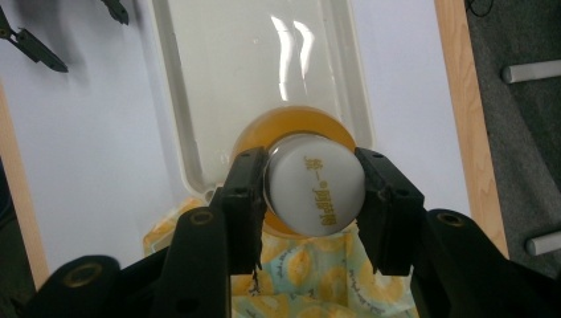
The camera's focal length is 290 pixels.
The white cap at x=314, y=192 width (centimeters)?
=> around 3.0 cm
